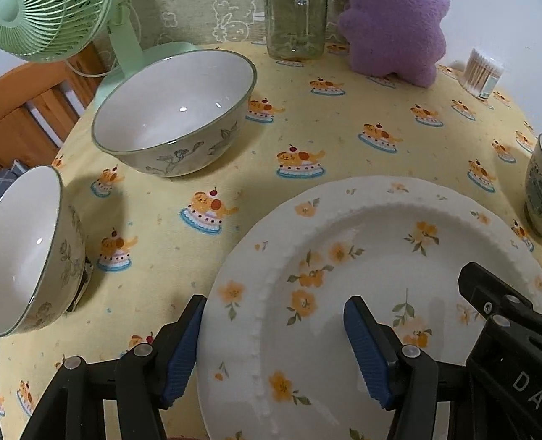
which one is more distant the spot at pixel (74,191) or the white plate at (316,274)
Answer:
The spot at pixel (74,191) is the farther one.
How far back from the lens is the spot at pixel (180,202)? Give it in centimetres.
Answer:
Approximately 19.1 centimetres.
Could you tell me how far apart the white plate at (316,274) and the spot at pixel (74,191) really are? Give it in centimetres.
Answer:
It comes to 24.3 centimetres.
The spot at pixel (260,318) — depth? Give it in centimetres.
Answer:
Somewhere near 10.0 centimetres.
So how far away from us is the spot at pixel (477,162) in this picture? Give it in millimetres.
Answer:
Close to 199 millimetres.
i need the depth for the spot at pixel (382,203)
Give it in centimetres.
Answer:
Its depth is about 12.9 centimetres.
